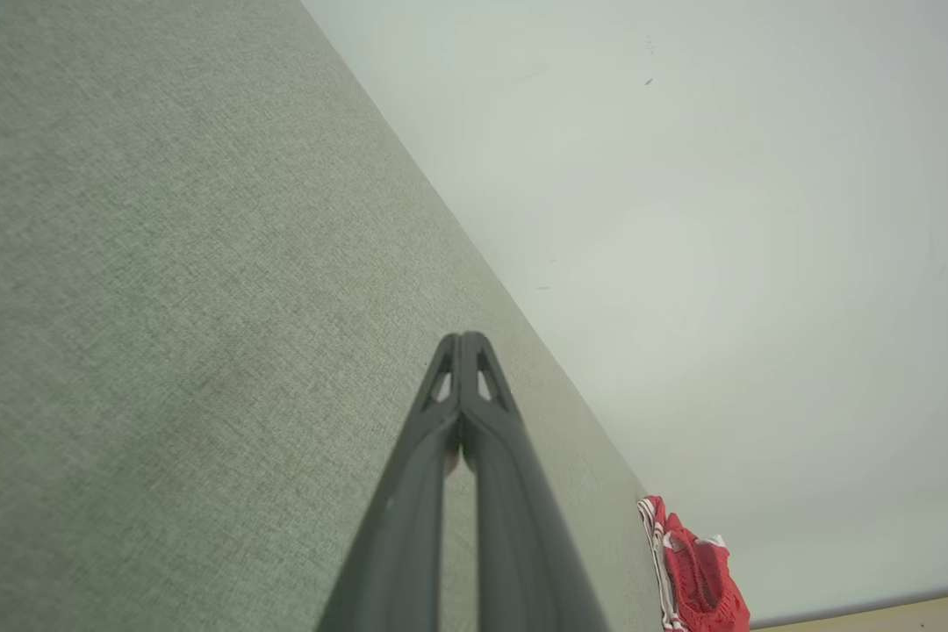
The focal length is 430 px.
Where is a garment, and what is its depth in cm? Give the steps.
Pixel: (702, 599)
Opposite edges: (656, 572), (727, 557)
Apparent size = sqrt((727 - 656)^2 + (572 - 557)^2) = 73 px
True size: about 8.9 cm
Depth = focal length * true size / apparent size = 430 * 8.9 / 73 = 52.4 cm
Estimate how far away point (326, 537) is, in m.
0.182
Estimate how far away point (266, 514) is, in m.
0.166
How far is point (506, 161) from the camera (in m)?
0.575
